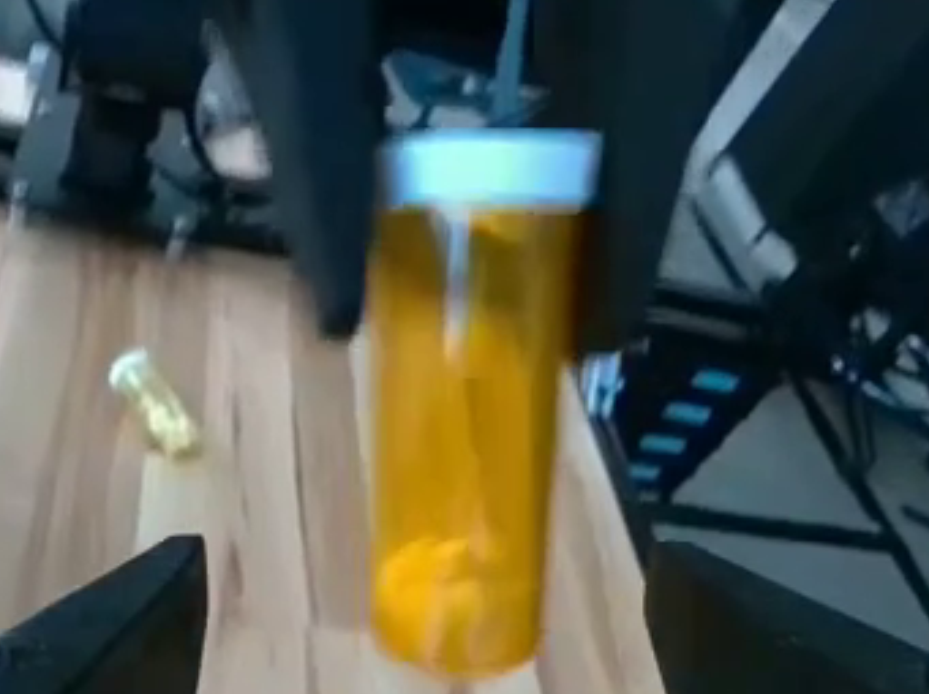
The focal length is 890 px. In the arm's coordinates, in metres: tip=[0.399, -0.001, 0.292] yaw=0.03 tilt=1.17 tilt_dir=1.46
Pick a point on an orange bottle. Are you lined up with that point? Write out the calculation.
Orange bottle: pixel (461, 398)
Going straight down, the gripper lands at: (446, 583)
Offset right in the picture ≈ -0.006 m
Offset up in the picture ≈ 0.010 m
Picture right, in the arm's axes = (cos(yaw), sin(yaw)) = (cos(0.03), sin(0.03)) = (1.000, 0.030)
Picture up, in the arm's axes = (-sin(yaw), cos(yaw)) = (-0.030, 1.000)
Move = offset right × picture right + offset up × picture up = -0.006 × (1.000, 0.030) + 0.010 × (-0.030, 1.000) = (-0.006, 0.010) m
Target = tip + move = (0.399, -0.001) + (-0.006, 0.010) = (0.393, 0.009) m
Length of the move = √((-0.006)² + 0.010²) = 0.012 m
Lined up (within 0.02 m)? 0.012 < 0.02, so yes
